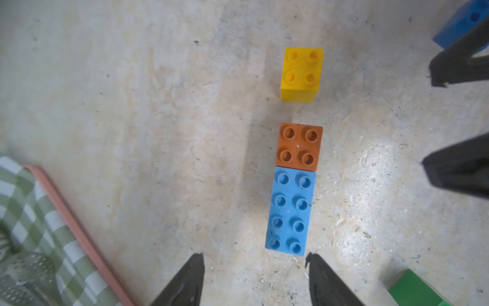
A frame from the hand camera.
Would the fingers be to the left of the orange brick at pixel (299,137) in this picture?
Yes.
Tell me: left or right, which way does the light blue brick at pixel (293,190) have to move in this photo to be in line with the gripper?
left
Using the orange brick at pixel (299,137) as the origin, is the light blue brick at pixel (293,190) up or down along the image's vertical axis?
down
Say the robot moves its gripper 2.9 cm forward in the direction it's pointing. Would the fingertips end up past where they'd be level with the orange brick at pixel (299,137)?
No.
